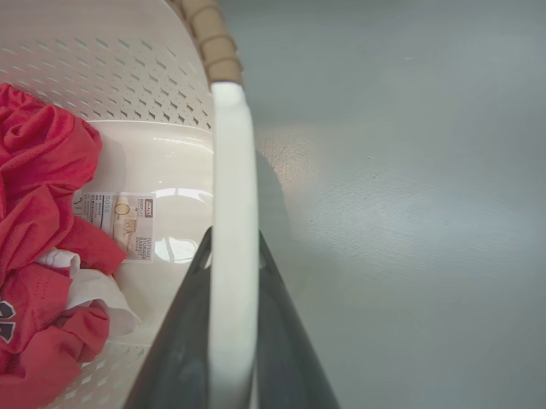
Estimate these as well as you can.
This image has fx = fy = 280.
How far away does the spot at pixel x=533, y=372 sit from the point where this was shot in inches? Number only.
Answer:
7.8
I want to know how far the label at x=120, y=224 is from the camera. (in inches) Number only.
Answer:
8.4
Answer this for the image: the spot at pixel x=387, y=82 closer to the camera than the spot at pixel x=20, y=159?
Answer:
no
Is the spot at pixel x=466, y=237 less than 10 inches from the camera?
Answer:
yes
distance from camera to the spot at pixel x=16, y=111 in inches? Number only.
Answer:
6.3
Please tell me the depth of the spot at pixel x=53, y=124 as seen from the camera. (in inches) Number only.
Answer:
6.4
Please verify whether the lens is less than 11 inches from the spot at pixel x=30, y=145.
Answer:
yes
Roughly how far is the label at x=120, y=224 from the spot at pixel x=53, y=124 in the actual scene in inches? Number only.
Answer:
3.4
